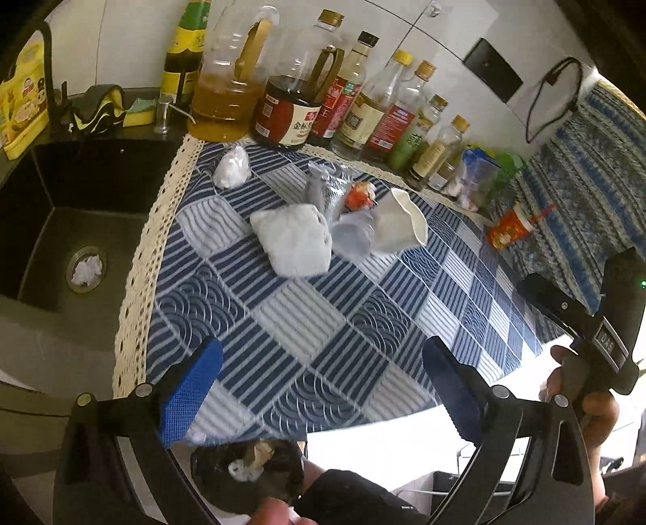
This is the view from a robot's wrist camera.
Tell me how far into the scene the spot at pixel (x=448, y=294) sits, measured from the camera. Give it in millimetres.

Approx. 383 mm.

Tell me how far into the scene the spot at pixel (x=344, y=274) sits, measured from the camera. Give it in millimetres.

Approx. 313 mm.

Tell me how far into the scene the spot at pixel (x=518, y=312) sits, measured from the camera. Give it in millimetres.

Approx. 479 mm.

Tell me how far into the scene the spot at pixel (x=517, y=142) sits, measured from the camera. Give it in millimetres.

Approx. 481 mm.

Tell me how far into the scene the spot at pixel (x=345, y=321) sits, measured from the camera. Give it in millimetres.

Approx. 279 mm.

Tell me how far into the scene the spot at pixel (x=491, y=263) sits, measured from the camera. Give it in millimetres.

Approx. 520 mm.

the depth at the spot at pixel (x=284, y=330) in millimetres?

Approx. 245 mm.

